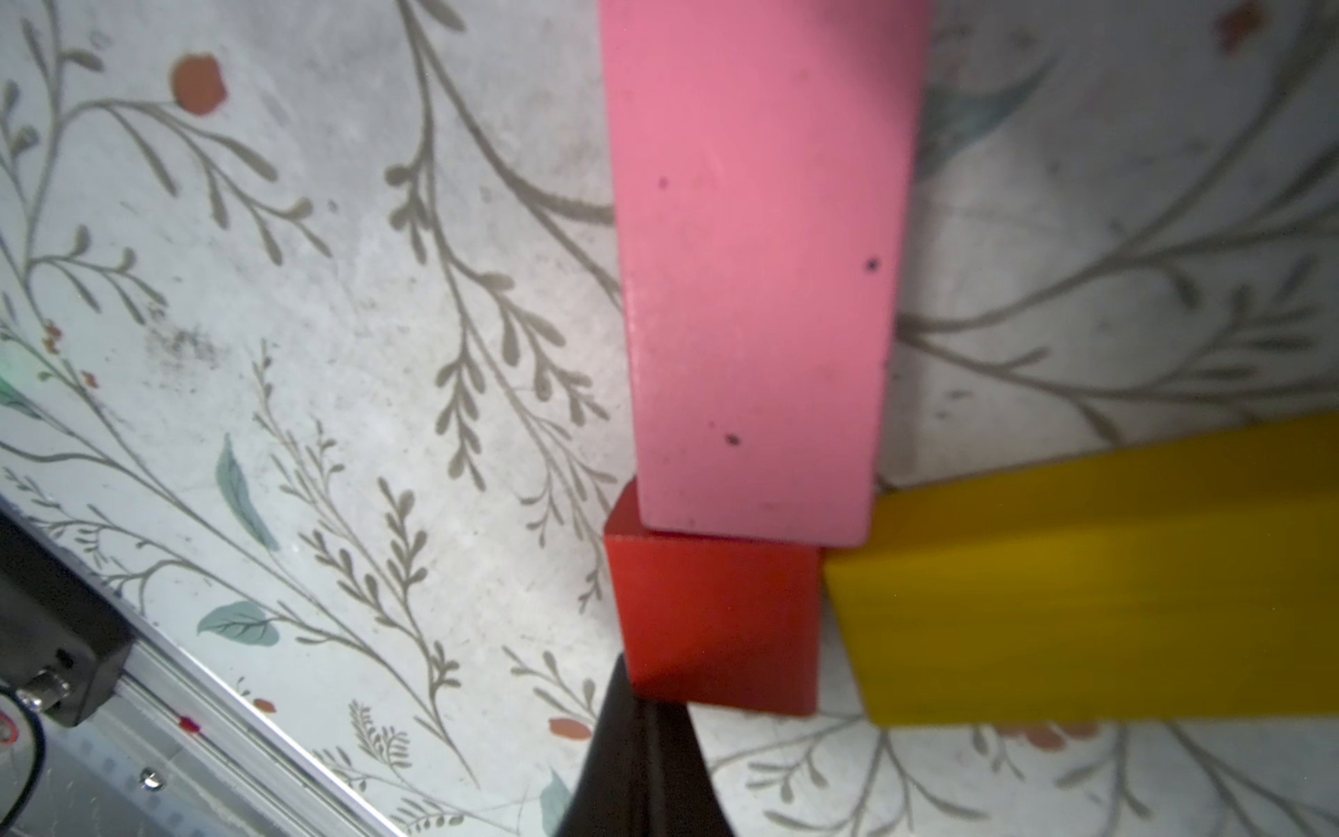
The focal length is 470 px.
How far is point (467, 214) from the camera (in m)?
0.07
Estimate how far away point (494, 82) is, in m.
0.06
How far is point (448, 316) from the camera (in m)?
0.08
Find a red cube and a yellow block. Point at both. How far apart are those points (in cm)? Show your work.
Red cube: at (716, 622), depth ≈ 6.7 cm
Yellow block: at (1087, 578), depth ≈ 5.3 cm
Gap in the image plane ≈ 4.1 cm
Depth gap = 6.7 − 5.3 = 1.4 cm
Distance = √(gap in the image plane² + depth gap²) = √(4.1² + 1.4²) = 4.3 cm
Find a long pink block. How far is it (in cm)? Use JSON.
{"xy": [760, 254], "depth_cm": 4.7}
